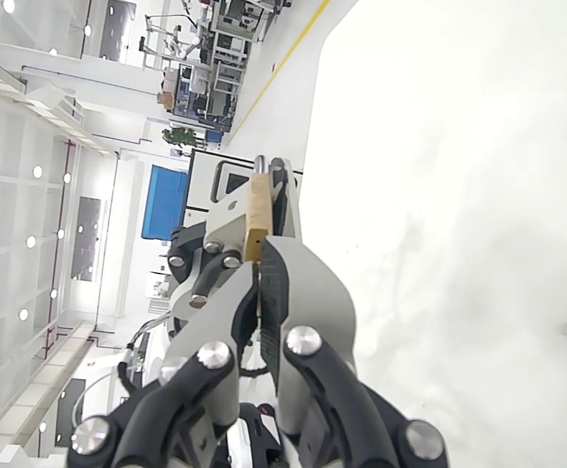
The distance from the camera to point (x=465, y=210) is 276 millimetres.
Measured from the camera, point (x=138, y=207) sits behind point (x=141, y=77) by 1370 millimetres.
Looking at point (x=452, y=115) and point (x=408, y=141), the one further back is point (x=408, y=141).
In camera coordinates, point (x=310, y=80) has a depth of 3026 millimetres.
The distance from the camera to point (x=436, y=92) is 328 millimetres.
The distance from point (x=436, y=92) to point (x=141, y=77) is 5306 millimetres.
